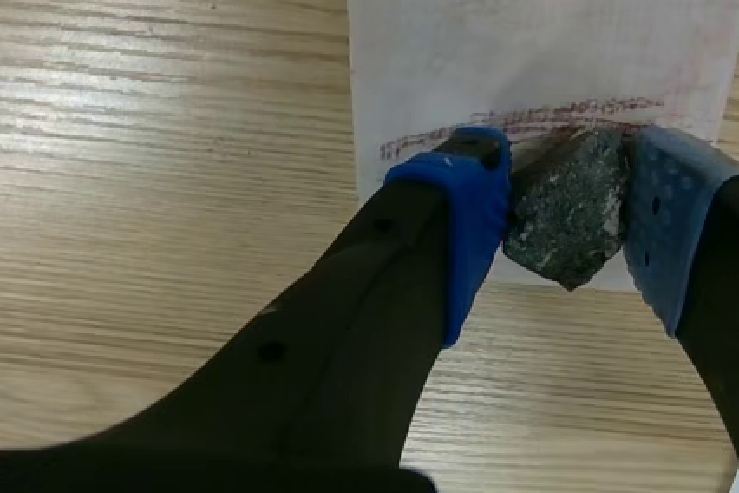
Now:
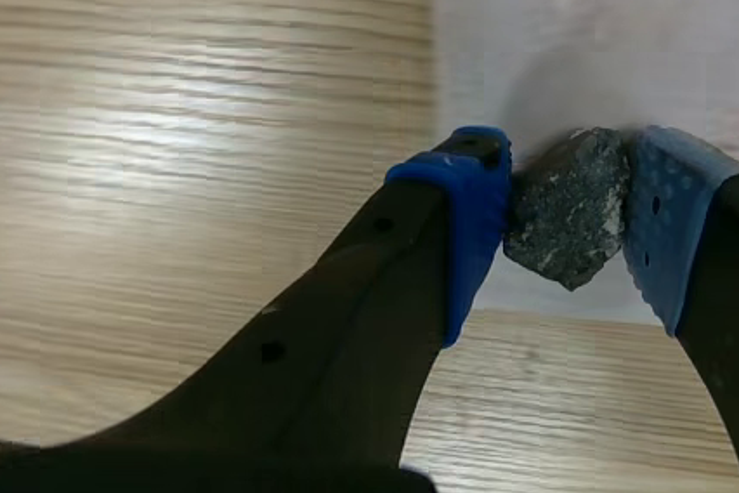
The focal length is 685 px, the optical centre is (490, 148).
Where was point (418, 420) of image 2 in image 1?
hidden
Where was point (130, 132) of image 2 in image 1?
[8, 90]
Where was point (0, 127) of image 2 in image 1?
out of view
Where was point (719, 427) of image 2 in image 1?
[638, 386]
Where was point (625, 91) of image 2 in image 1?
[547, 43]
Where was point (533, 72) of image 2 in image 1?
[451, 22]
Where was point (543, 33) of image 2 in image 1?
out of view
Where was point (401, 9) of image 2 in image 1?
out of view
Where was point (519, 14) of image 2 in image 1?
out of view
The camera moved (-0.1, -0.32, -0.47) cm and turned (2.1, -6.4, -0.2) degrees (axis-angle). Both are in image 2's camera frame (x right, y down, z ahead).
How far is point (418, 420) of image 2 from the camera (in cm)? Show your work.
Same point in image 1: hidden, so can't triangulate
Estimated depth ≈ 16.9 cm
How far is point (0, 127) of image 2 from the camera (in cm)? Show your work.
Same point in image 1: out of view, so can't triangulate
Estimated depth ≈ 14.8 cm
